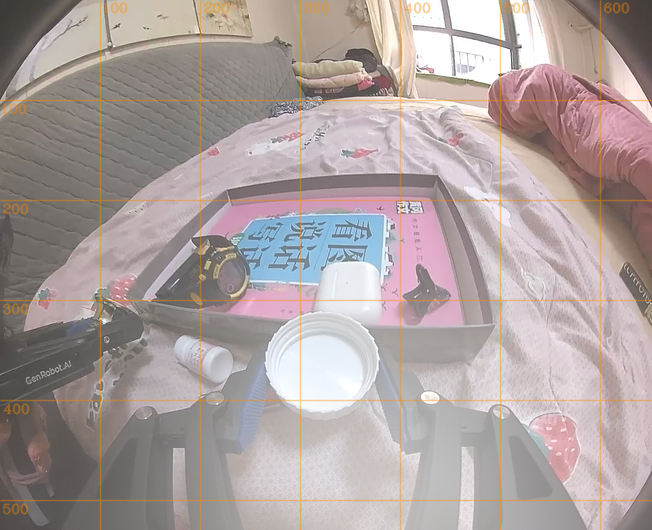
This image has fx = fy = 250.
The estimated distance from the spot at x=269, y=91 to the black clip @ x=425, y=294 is 1.533 meters.
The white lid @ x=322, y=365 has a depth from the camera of 0.112 meters.
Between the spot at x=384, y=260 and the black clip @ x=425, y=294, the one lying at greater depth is the spot at x=384, y=260.
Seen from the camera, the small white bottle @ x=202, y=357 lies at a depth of 0.159 meters.
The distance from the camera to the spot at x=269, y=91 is 1.109 meters.
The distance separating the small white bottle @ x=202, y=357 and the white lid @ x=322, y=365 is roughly 0.099 meters.
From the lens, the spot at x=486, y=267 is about 0.179 meters away.
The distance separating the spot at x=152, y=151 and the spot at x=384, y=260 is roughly 0.850 meters.
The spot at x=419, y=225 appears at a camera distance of 0.241 meters.
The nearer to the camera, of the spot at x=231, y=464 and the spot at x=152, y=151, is the spot at x=231, y=464.
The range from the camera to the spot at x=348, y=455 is 0.119 meters.
